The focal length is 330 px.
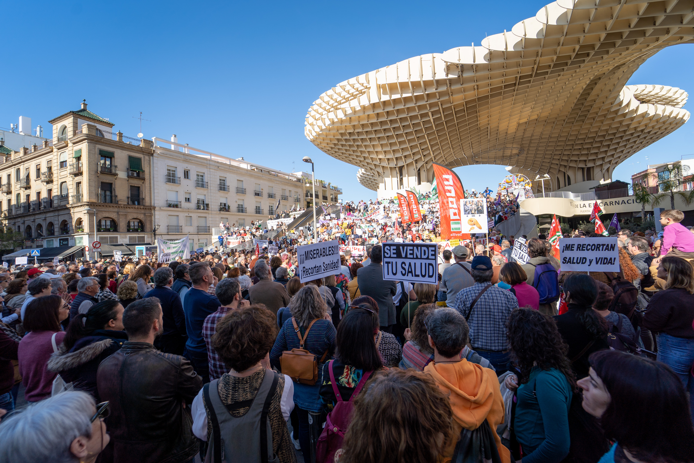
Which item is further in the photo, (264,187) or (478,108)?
(264,187)

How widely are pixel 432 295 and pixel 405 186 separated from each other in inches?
1341

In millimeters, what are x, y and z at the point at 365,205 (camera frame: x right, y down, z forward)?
(1761, -2491, 31359)

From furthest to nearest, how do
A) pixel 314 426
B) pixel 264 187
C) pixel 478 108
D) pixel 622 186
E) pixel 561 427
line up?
1. pixel 264 187
2. pixel 622 186
3. pixel 478 108
4. pixel 314 426
5. pixel 561 427

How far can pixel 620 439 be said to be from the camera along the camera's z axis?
1.34 meters

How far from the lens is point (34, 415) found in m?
1.23

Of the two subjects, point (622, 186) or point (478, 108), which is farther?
point (622, 186)

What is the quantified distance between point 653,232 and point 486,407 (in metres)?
19.7

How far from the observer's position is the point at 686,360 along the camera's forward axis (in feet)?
10.9

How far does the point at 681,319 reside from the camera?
3.26 meters

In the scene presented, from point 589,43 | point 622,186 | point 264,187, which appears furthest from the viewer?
point 264,187

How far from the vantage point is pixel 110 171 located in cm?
3138

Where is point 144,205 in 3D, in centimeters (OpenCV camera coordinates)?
(-2061, -267, 3375)

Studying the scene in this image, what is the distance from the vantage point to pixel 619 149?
1468 inches

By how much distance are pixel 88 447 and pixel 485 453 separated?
76.1 inches

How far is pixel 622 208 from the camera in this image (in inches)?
1215

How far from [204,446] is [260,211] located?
4442 centimetres

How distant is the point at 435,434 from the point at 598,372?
2.82 ft

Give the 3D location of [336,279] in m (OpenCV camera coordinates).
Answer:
(-0.22, 1.01, 6.99)

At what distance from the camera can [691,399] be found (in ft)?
10.8

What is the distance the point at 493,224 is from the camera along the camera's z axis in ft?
65.9

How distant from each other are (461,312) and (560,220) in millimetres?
35796

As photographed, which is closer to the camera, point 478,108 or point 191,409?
point 191,409
